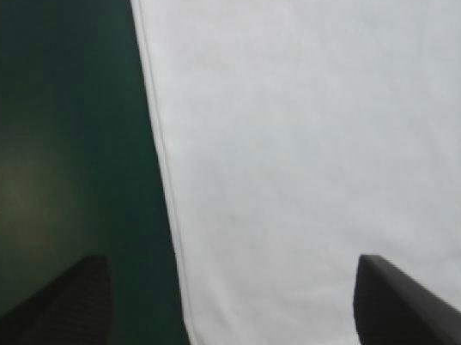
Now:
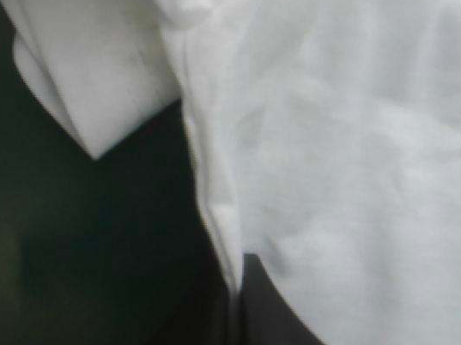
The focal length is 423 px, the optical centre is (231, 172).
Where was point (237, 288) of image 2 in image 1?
on the gripper
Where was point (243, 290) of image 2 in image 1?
on the gripper
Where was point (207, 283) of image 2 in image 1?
on the gripper
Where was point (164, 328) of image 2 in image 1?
on the gripper
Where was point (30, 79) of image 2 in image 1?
out of view
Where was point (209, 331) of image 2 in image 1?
on the gripper
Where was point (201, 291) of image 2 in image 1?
on the gripper
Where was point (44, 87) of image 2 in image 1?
out of view
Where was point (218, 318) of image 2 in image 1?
on the gripper
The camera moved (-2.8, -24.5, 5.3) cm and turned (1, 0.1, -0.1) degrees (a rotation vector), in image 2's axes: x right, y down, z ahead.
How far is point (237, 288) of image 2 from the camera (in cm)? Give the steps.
Match in image 1: it moves with the camera, so can't triangulate
Depth ≈ 9.9 cm
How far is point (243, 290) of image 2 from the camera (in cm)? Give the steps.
Match in image 1: it moves with the camera, so can't triangulate
Depth ≈ 9.5 cm
